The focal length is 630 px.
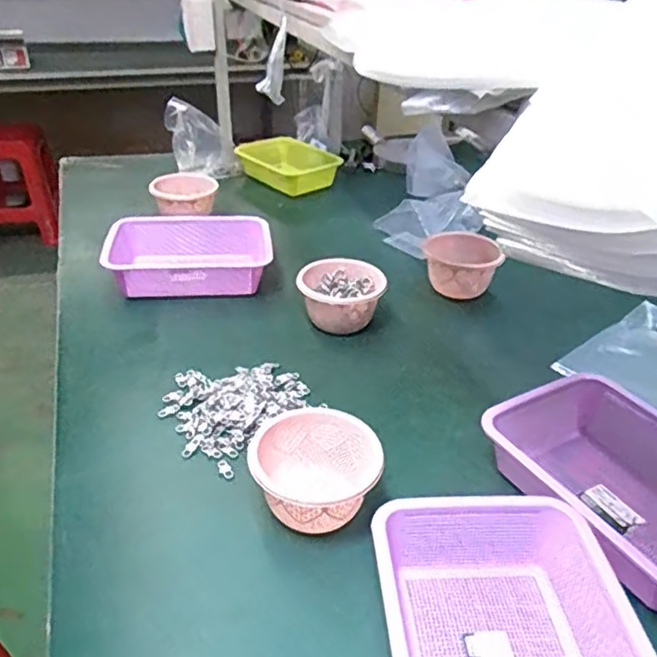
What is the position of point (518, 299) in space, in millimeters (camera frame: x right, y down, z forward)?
(336, -51, 1114)

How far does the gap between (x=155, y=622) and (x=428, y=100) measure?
56.1 centimetres

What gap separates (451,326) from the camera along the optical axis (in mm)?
1066

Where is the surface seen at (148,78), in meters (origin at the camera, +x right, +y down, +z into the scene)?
(-0.521, -0.724, 1.828)

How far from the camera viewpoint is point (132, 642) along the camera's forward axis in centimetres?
58.9

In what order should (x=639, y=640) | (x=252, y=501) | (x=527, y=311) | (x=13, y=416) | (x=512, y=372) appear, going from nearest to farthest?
(x=639, y=640)
(x=252, y=501)
(x=512, y=372)
(x=527, y=311)
(x=13, y=416)

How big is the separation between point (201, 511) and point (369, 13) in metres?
0.696

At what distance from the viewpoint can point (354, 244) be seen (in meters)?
1.260

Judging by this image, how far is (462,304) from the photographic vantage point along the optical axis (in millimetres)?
1132

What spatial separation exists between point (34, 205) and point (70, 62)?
0.710 m

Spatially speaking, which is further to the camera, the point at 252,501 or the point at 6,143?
the point at 6,143

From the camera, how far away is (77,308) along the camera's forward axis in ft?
3.526

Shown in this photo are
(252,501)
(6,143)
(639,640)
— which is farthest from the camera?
(6,143)

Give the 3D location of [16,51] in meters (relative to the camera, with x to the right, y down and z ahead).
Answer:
(-0.899, -0.798, 1.817)

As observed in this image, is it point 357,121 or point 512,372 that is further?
point 357,121

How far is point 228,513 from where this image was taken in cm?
72.6

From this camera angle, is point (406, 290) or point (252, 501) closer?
point (252, 501)

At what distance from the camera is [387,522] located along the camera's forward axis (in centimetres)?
64.2

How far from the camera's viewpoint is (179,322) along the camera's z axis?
1030 millimetres

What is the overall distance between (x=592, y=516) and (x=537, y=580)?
91 millimetres

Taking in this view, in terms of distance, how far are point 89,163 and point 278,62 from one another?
64.3 centimetres

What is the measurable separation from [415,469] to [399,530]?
0.569 ft

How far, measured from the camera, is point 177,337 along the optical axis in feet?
3.274
